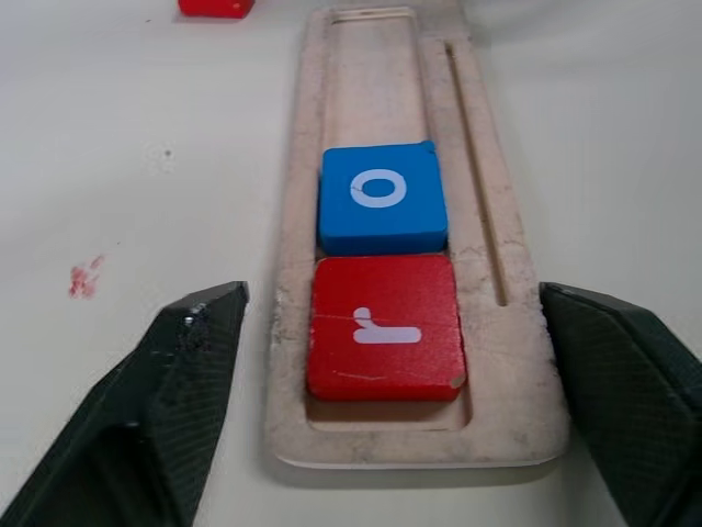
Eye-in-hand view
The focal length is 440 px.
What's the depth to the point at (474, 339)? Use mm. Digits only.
85
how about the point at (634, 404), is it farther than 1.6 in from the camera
yep
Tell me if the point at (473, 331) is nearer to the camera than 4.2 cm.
nope
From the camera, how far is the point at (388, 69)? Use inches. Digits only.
5.6
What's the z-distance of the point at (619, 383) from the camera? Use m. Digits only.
0.069
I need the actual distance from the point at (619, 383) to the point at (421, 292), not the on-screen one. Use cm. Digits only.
3.7
